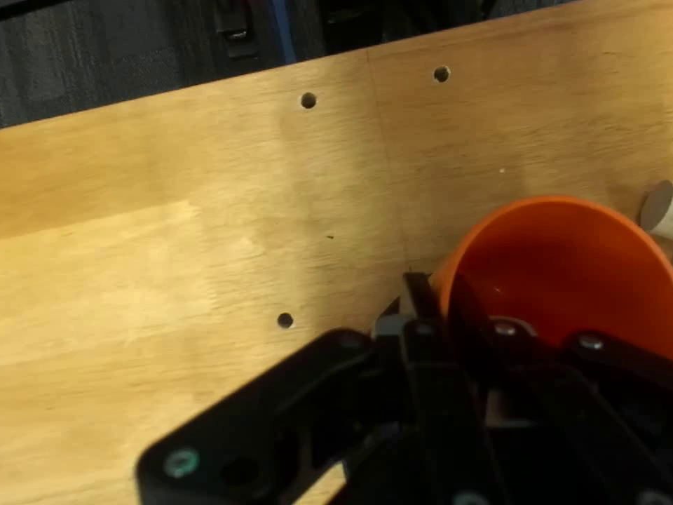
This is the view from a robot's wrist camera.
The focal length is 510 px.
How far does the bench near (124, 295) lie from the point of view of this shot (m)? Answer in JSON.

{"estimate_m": 0.32}

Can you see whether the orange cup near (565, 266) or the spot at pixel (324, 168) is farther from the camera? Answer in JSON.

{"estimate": "spot at pixel (324, 168)"}

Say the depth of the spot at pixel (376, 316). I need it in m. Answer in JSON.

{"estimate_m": 0.31}

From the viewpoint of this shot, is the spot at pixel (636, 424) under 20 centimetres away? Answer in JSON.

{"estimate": true}

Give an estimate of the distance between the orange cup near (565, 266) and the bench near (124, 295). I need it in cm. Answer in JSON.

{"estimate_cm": 25}

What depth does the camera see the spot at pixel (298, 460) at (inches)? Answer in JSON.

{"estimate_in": 4}

